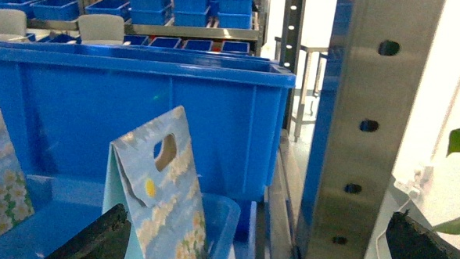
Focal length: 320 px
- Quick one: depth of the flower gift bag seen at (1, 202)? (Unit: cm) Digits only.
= 33
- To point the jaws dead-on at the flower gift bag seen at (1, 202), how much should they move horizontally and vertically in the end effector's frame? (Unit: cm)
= 26 left / 15 down
